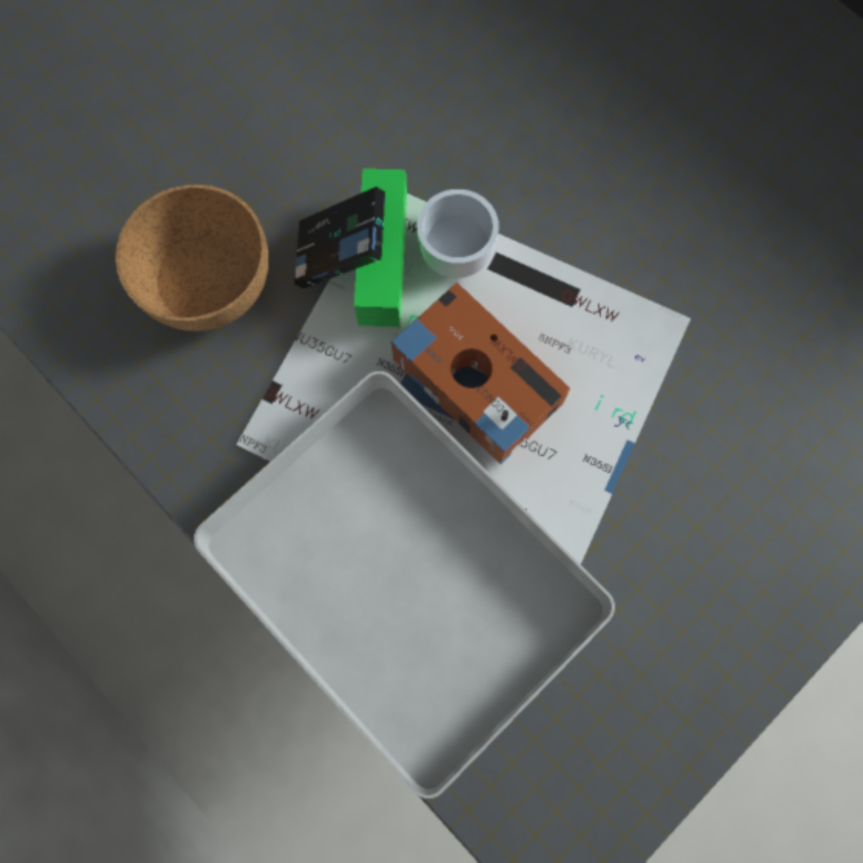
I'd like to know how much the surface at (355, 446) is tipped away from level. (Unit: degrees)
0 degrees
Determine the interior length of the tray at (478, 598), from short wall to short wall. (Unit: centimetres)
22.3 cm
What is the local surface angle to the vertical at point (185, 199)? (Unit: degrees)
6 degrees
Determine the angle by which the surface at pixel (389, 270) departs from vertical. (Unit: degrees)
90 degrees
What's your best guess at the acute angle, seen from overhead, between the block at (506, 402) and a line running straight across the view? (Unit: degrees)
46 degrees
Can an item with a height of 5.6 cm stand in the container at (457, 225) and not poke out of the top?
No
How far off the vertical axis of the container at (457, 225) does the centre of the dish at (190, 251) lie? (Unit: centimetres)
18.8 cm
